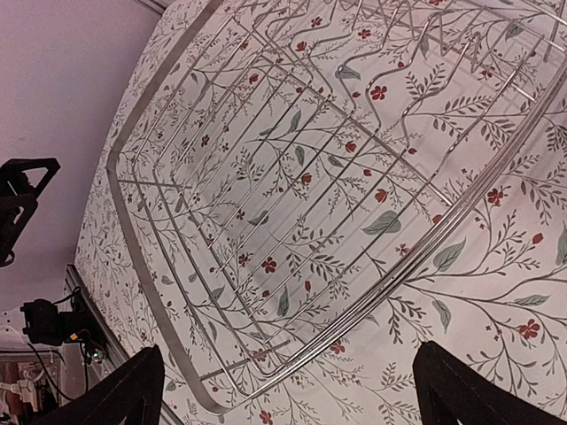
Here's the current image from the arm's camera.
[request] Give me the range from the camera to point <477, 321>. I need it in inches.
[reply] 7.3
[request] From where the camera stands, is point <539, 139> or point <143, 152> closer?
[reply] point <539, 139>
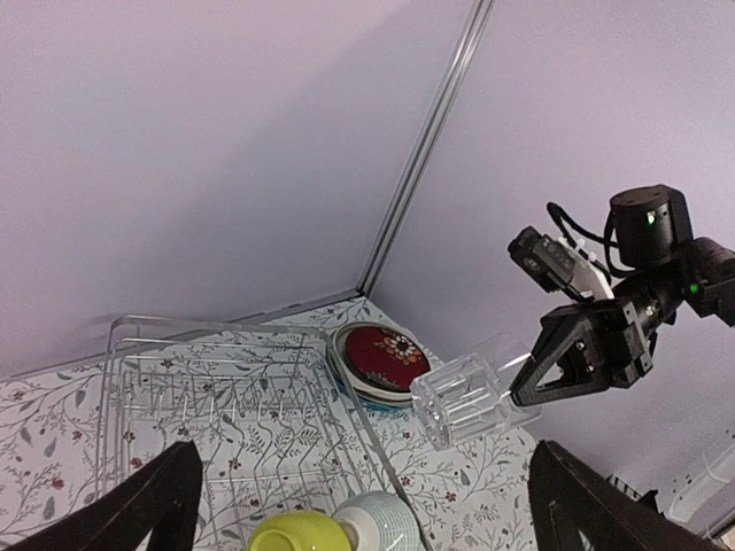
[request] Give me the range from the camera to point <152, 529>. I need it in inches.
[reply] 2.8
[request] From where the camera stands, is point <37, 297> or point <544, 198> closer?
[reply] point <37, 297>
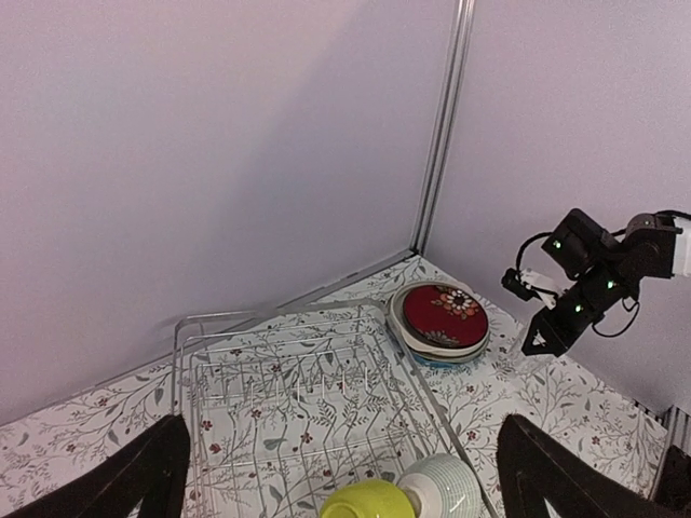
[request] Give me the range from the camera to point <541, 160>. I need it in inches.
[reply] 24.7
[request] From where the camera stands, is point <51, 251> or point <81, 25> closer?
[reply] point <81, 25>
